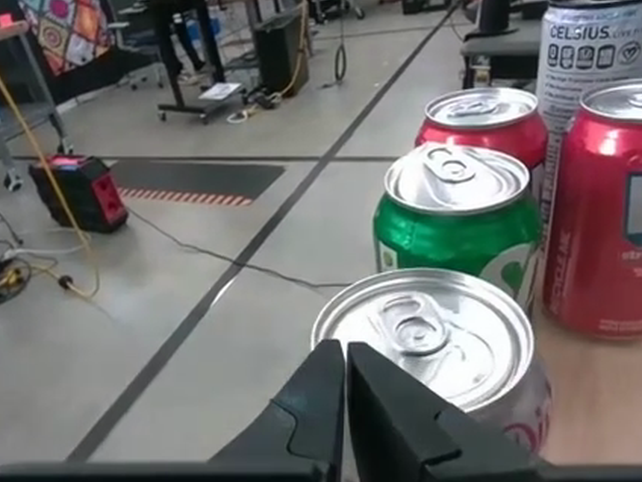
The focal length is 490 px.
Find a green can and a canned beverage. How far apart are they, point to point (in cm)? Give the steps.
Green can: pixel (458, 212), depth ~ 16.5 cm
Canned beverage: pixel (444, 325), depth ~ 12.4 cm
Offset in the image plane ~ 3.7 cm
Depth offset = 16.5 - 12.4 = 4.1 cm
Distance = sqrt(offset in the image plane**2 + depth offset**2) = sqrt(3.7**2 + 4.1**2) = 5.5 cm
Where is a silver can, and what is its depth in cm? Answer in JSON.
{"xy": [603, 35], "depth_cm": 23.3}
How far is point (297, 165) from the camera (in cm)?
295.9
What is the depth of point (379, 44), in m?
4.93
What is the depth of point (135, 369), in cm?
177.9
